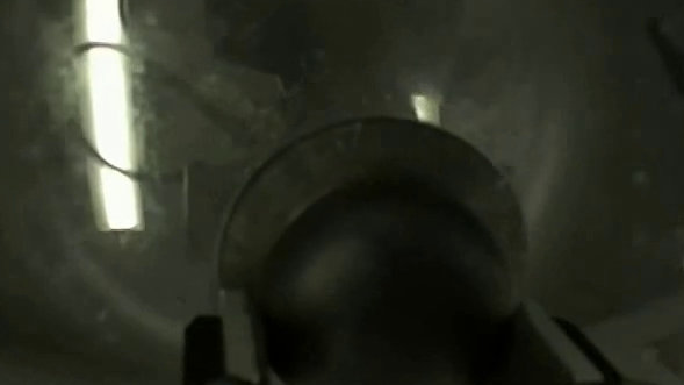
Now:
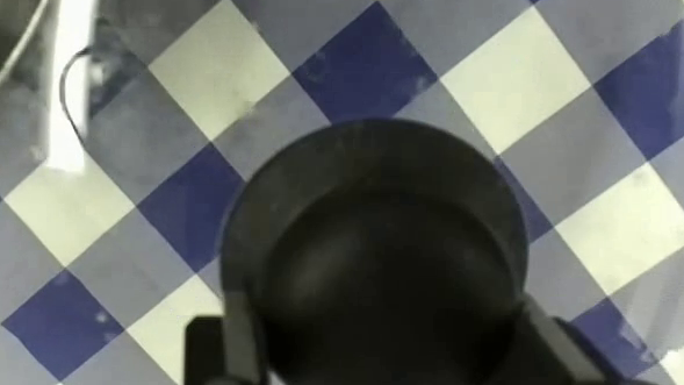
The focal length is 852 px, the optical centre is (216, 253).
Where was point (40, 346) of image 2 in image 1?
out of view
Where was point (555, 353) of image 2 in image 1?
on the gripper
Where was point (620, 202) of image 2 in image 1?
out of view
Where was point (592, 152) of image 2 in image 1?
out of view
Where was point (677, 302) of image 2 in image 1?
out of view
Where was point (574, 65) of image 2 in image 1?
out of view
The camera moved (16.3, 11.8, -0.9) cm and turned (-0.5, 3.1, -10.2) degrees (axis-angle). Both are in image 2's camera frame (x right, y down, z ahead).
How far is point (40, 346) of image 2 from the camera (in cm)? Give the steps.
In image 1: out of view, so can't triangulate
Estimated depth ≈ 39.7 cm
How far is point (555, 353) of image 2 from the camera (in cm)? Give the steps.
In image 1: it moves with the camera, so can't triangulate
Estimated depth ≈ 14.2 cm
